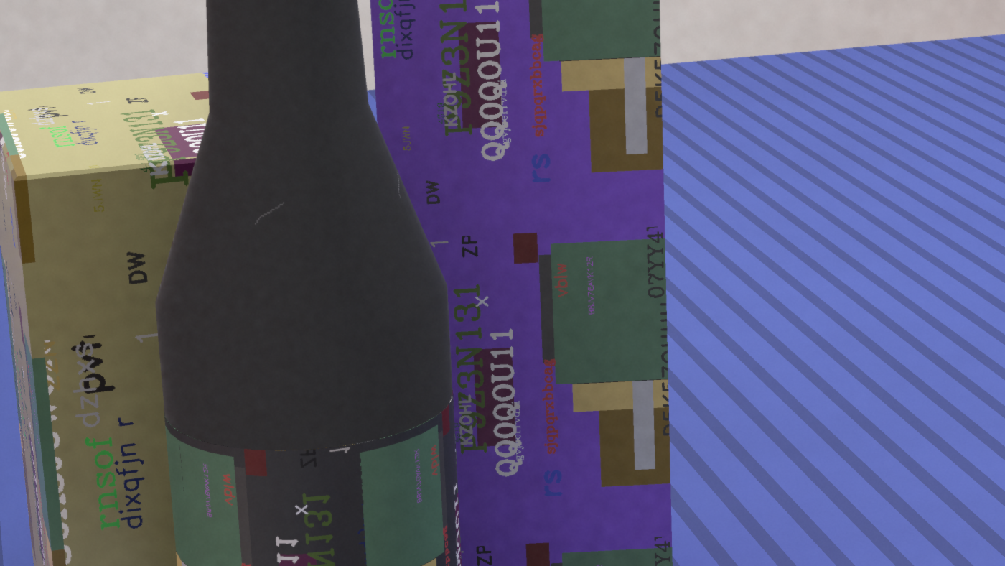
Find the depth of point (x=672, y=304).
94 cm.

What distance is there between point (x=209, y=87) and point (x=446, y=95)?
7 cm.

camera to point (x=428, y=117) distance pls
53 cm.

Where along the depth axis is point (x=209, y=87), counting from the camera?
48 cm.

depth from camera for point (x=59, y=338)
52 cm.

Guess how far point (x=446, y=95) is from the lens.
53 cm.

Find the depth of point (x=464, y=292).
54 cm.

So how far away from us is point (x=898, y=173) in this picture?
112 cm.

